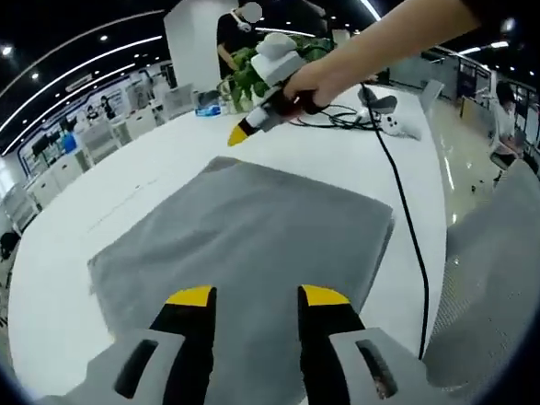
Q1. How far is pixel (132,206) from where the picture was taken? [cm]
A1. 34.2cm

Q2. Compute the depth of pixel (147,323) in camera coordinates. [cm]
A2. 16.0cm

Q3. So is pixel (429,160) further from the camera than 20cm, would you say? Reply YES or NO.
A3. YES

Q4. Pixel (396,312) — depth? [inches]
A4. 5.8in

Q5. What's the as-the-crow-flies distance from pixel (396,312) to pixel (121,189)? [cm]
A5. 60.5cm

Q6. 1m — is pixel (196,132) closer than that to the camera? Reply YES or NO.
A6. YES

